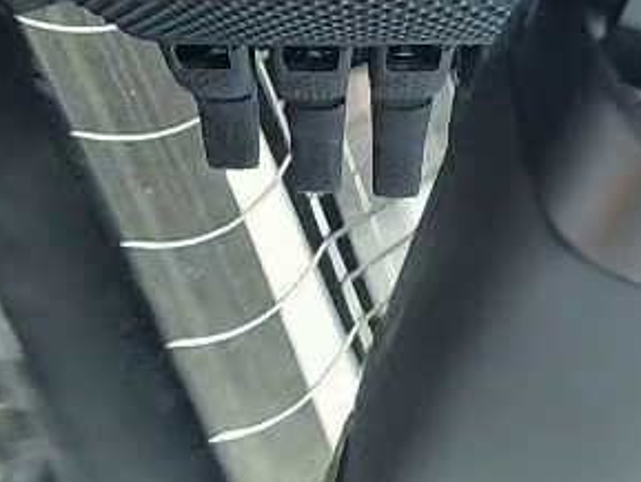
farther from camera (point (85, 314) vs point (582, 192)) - point (85, 314)
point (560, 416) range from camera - 2.5 inches
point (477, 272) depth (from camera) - 2.4 inches
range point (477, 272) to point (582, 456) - 0.8 inches
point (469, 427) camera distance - 2.7 inches
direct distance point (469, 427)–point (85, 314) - 3.9 inches
